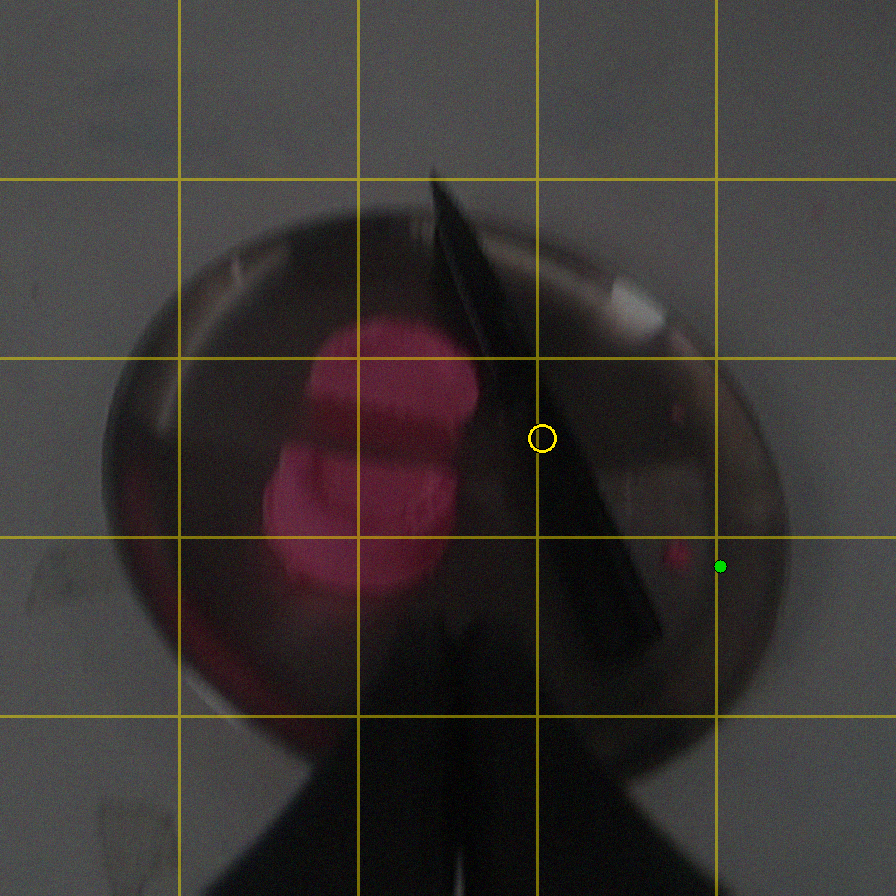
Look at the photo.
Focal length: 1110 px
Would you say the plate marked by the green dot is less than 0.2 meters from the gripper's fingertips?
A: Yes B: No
B: No
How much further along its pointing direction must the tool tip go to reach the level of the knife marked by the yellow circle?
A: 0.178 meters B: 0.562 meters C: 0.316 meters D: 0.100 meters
C: 0.316 meters
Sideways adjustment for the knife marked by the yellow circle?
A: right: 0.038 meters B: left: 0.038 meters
A: right: 0.038 meters
